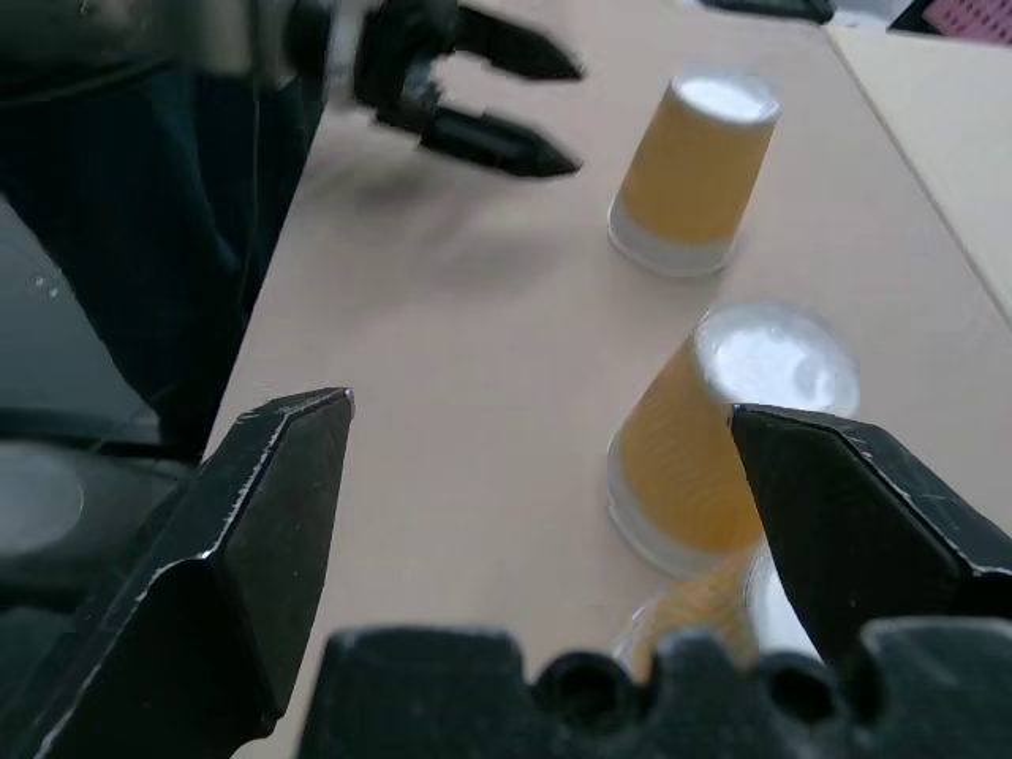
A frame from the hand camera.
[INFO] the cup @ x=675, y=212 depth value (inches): 12
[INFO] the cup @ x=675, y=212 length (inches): 4
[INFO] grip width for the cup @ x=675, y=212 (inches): 2
